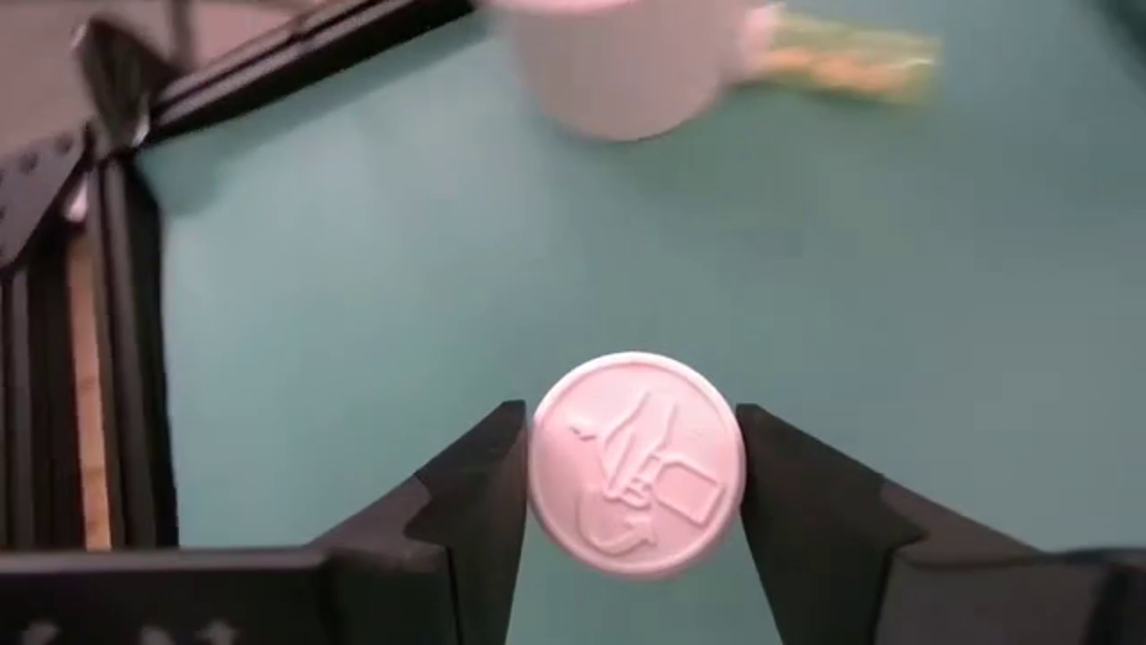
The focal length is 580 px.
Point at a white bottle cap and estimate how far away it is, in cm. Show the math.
Location: (636, 464)
Edges: (637, 353), (637, 574)
Apparent size = 574 - 353 = 221 px
Physical size ≈ 3.5 cm
Depth = focal length * physical size / apparent size = 580 * 3.5 / 221 = 9.2 cm
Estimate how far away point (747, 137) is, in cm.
23.8
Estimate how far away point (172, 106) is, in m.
0.299
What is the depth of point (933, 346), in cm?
20.3
